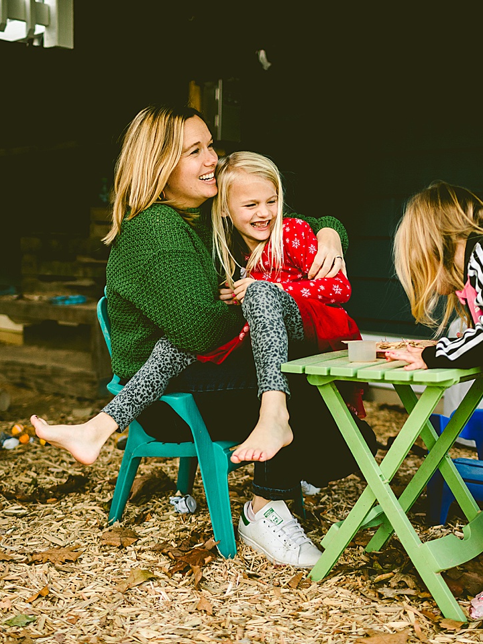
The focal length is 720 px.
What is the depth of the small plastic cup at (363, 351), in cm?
219.3
